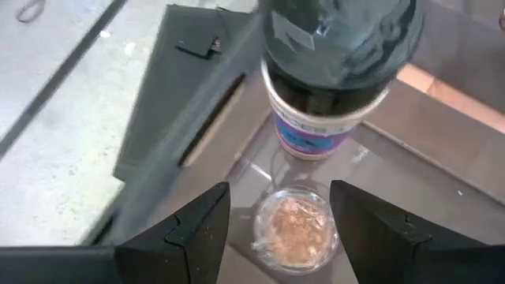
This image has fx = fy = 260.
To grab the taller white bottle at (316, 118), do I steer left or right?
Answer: Going by the photo, right.
